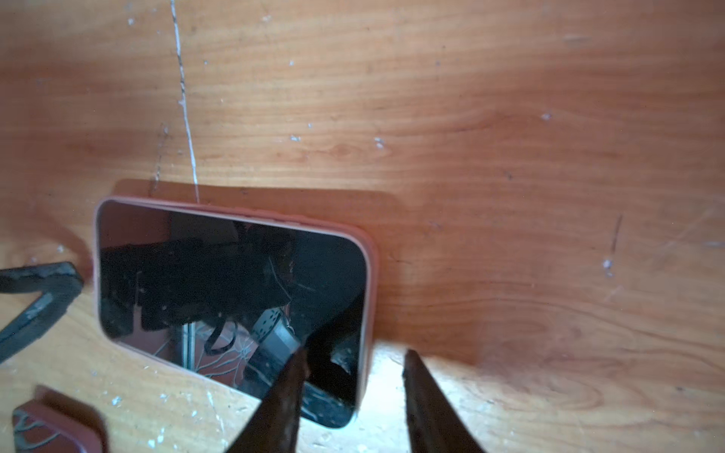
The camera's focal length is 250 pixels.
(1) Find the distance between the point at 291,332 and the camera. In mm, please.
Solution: around 106 mm
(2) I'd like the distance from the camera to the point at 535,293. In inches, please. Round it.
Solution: around 4 in
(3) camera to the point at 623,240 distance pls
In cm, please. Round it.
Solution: around 8 cm
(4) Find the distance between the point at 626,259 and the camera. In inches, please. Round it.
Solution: around 3 in
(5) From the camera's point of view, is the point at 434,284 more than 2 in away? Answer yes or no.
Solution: yes
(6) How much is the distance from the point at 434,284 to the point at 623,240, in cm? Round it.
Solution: around 6 cm
